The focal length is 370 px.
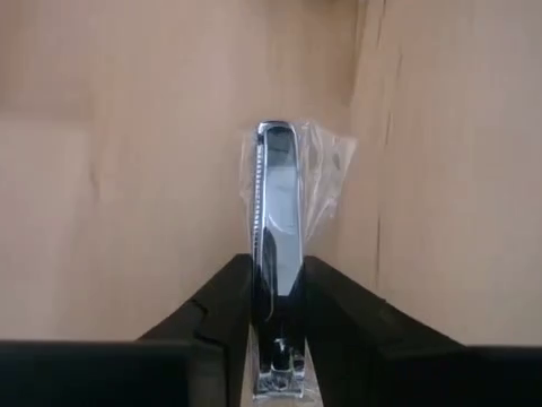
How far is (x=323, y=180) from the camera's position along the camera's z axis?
0.421 feet

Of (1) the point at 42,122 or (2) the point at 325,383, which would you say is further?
(1) the point at 42,122

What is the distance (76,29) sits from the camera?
0.133m

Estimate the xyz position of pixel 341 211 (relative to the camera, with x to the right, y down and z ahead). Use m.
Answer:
(0.024, 0.003, 0.129)

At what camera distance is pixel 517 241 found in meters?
0.132

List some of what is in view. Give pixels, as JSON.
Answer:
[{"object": "clear-wrapped metal nail clipper", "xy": [277, 244]}]

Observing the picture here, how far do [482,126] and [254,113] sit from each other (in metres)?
0.084

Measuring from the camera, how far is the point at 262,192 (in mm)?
113

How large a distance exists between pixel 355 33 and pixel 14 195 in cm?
13.8

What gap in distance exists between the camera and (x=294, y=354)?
104mm

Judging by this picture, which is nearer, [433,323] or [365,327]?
[365,327]

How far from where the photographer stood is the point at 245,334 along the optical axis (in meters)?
0.088

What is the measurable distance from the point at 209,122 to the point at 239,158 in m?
0.017

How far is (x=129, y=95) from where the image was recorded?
131 millimetres

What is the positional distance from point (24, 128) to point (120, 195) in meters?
0.044

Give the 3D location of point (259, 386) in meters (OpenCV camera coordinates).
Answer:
(-0.004, 0.053, 0.105)

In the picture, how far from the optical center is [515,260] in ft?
0.430

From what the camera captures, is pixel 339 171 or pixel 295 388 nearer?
pixel 295 388
